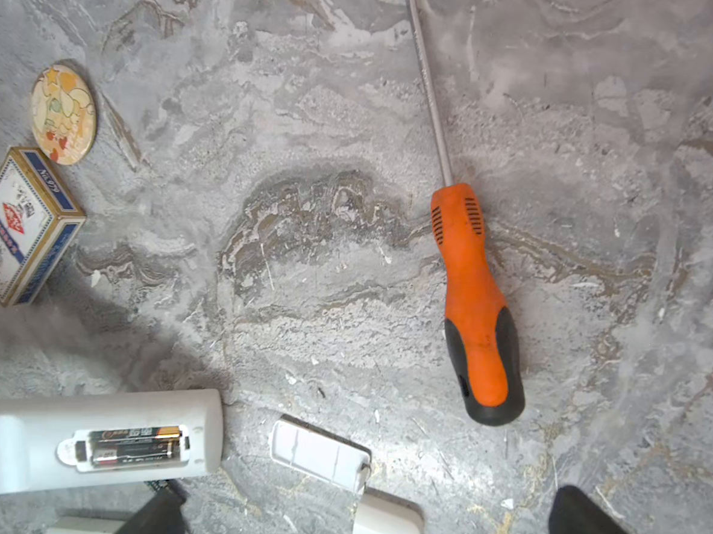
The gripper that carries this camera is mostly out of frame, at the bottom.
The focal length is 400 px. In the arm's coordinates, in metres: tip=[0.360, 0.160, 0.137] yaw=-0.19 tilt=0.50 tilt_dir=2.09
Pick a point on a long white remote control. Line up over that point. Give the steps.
Long white remote control: at (17, 447)
Spot straight below the gripper: (437, 364)
Gap right in the picture: about -0.211 m
Gap up in the picture: about -0.043 m
Picture right, in the arm's axes = (cos(yaw), sin(yaw)) = (cos(-0.19), sin(-0.19)) = (0.982, -0.189)
Picture up, in the arm's axes = (-sin(yaw), cos(yaw)) = (0.189, 0.982)
Move = gap right * picture right + gap up * picture up = -0.211 * (0.982, -0.189) + (-0.043) * (0.189, 0.982) = (-0.215, -0.002) m
Target = tip + move = (0.360, 0.160) + (-0.215, -0.002) = (0.145, 0.158) m
Length of the move = sqrt((-0.215)^2 + (-0.002)^2) = 0.215 m
Already lined up (within 0.02 m)? 0.215 >= 0.02, so no
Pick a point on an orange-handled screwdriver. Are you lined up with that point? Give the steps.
Orange-handled screwdriver: at (477, 315)
Spot straight below the gripper: (437, 364)
Gap right in the picture: about 0.021 m
Gap up in the picture: about 0.029 m
Picture right, in the arm's axes = (cos(yaw), sin(yaw)) = (cos(-0.19), sin(-0.19)) = (0.982, -0.189)
Picture up, in the arm's axes = (-sin(yaw), cos(yaw)) = (0.189, 0.982)
Move = gap right * picture right + gap up * picture up = 0.021 * (0.982, -0.189) + 0.029 * (0.189, 0.982) = (0.026, 0.025) m
Target = tip + move = (0.360, 0.160) + (0.026, 0.025) = (0.386, 0.185) m
Length of the move = sqrt(0.026^2 + 0.025^2) = 0.036 m
Lined up (within 0.02 m)? 0.036 >= 0.02, so no
